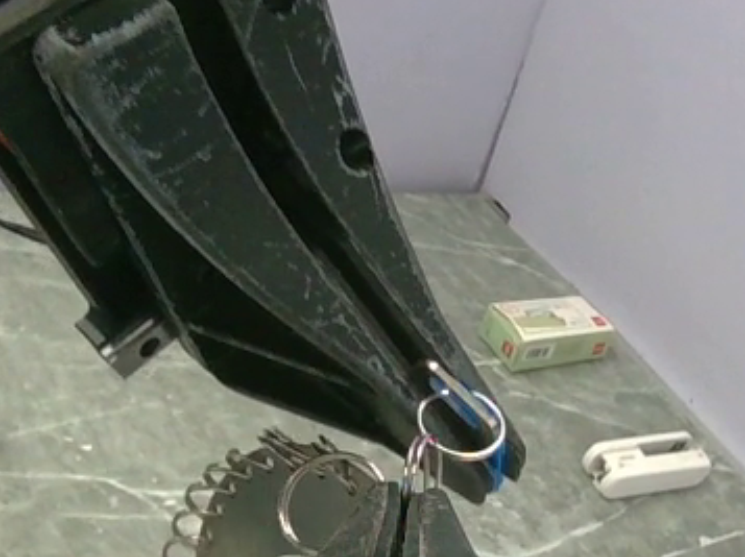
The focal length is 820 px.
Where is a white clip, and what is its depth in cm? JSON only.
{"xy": [660, 462], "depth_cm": 63.3}
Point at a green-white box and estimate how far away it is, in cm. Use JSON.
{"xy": [547, 330], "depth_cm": 71.1}
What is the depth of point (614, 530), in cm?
60.2
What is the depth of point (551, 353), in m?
0.719
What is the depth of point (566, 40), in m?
0.840
